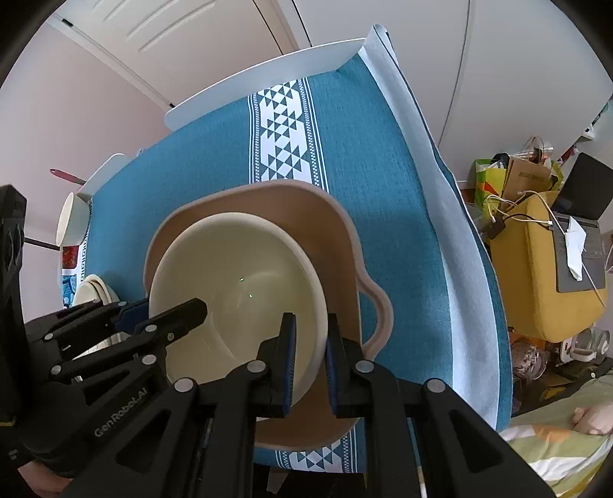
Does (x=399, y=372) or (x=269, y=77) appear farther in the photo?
(x=269, y=77)

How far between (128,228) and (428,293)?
1.192ft

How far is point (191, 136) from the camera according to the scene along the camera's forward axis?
0.239 m

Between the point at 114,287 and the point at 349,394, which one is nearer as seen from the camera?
the point at 349,394

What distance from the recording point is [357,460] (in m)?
0.134

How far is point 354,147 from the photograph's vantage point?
0.175 meters

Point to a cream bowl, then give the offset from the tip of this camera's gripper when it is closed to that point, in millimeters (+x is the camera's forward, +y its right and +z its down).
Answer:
(245, 284), offset (25, -42, -21)

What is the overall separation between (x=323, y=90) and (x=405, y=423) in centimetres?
25.8

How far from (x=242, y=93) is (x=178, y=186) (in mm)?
132

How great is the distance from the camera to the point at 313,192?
0.401ft

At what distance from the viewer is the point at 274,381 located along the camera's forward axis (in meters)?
0.073

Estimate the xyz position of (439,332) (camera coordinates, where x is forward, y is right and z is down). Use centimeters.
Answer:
(13.8, 9.0, 4.9)

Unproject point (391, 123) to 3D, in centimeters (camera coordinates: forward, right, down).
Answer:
(16.6, 7.1, -11.6)

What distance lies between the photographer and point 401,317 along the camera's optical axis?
0.148m

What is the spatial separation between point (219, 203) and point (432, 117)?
0.593 meters

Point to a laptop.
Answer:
(561, 261)

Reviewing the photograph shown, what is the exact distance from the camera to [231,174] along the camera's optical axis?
0.691ft

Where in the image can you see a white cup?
[71, 224]

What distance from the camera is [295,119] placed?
0.196 m

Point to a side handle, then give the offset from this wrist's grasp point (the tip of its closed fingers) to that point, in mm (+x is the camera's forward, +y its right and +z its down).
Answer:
(385, 314), offset (-27, 35, -12)

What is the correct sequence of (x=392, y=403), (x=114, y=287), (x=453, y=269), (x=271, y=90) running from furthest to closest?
(x=114, y=287), (x=271, y=90), (x=453, y=269), (x=392, y=403)
